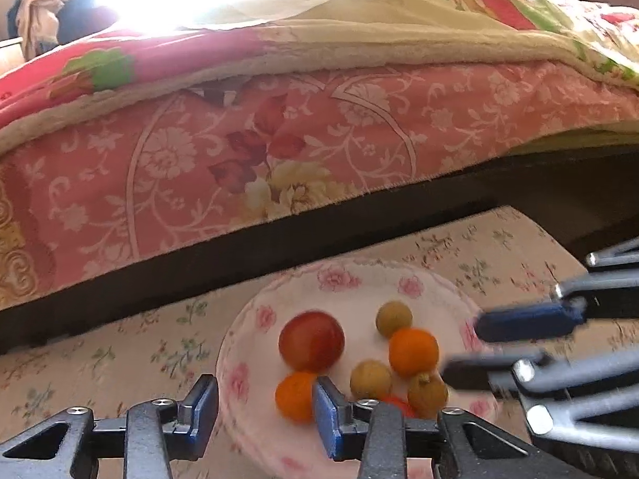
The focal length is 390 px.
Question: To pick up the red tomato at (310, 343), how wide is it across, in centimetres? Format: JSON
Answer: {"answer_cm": 4.2}

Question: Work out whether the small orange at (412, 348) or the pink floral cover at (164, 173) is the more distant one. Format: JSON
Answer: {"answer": "pink floral cover"}

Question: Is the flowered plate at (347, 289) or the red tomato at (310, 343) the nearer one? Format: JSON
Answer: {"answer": "red tomato"}

